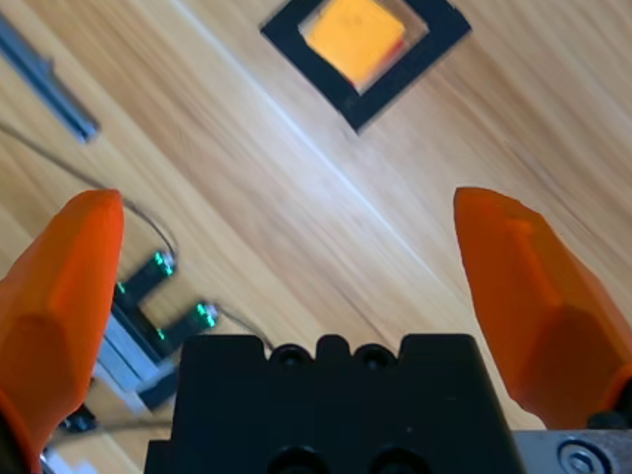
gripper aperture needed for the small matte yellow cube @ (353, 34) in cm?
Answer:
4.5 centimetres
